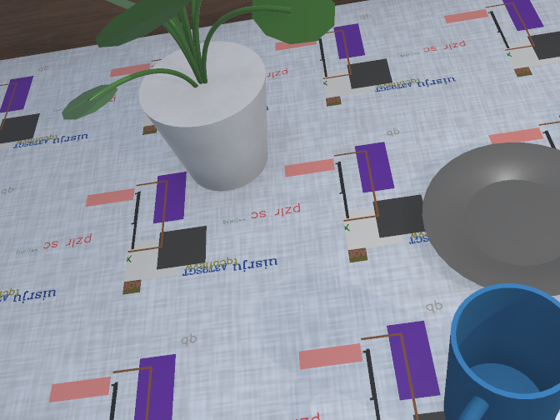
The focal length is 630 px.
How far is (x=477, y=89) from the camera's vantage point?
2.047ft

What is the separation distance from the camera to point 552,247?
0.493m

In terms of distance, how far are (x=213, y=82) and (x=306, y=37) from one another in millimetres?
139

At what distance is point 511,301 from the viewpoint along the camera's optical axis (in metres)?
0.375

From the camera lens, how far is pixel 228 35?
74.9 centimetres

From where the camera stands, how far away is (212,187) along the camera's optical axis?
59.3 cm

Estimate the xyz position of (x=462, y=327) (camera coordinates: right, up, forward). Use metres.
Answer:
(0.112, -0.072, 0.381)

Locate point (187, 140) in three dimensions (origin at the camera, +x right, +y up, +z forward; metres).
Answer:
(-0.077, 0.058, 0.526)

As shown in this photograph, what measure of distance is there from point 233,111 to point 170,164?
142 mm

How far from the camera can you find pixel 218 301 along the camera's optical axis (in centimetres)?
51.9

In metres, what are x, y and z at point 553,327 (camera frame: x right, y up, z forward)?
(0.163, -0.070, 0.367)

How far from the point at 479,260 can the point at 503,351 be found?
86mm

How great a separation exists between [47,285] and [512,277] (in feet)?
1.287

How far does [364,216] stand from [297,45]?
262 millimetres

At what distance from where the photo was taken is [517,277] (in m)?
0.473

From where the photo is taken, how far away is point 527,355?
1.357 feet

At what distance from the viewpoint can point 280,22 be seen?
43.9 centimetres

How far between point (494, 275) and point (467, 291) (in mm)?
24
